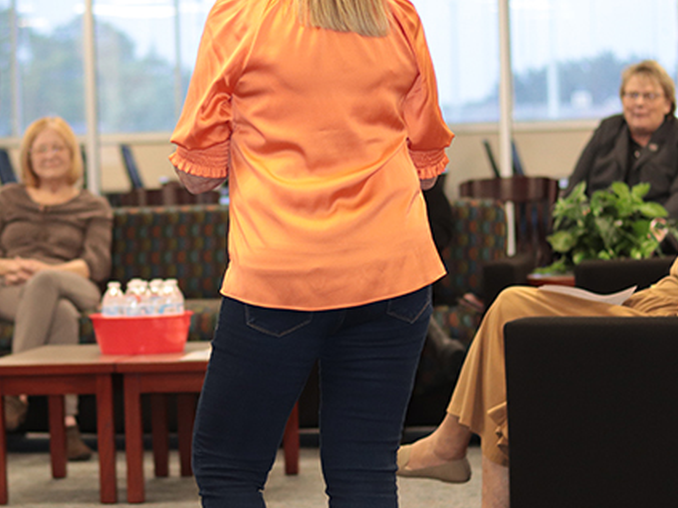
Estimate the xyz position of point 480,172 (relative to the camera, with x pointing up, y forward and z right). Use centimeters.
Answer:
(52, 972, 89)

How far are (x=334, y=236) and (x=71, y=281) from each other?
3428 millimetres

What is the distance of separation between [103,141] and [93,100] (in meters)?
2.33

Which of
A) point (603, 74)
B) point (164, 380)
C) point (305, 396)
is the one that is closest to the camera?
point (164, 380)

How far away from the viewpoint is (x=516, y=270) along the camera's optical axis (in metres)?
5.36

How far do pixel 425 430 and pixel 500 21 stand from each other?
424 centimetres

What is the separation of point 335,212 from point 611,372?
3.97 ft

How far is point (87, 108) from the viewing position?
30.3 ft

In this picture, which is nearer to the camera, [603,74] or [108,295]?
[108,295]

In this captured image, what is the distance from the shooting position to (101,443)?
176 inches

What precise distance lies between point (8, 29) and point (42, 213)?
4.04m

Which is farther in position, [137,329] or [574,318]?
[137,329]

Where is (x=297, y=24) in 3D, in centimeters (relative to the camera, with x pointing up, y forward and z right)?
(32, 213, -6)

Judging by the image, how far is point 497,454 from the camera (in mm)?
3340

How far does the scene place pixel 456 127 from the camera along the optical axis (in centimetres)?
981

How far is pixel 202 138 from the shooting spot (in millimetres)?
2196

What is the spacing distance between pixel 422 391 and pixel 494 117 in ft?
14.7

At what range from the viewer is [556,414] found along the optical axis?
127 inches

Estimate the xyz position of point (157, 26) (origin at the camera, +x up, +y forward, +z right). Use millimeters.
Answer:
(1723, 11403, -1367)

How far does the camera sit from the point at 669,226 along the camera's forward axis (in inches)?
209

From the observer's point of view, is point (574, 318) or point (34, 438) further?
point (34, 438)

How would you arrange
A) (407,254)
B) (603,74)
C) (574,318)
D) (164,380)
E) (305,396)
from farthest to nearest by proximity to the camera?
(603,74), (305,396), (164,380), (574,318), (407,254)

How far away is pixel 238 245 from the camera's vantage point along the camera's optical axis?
221 cm
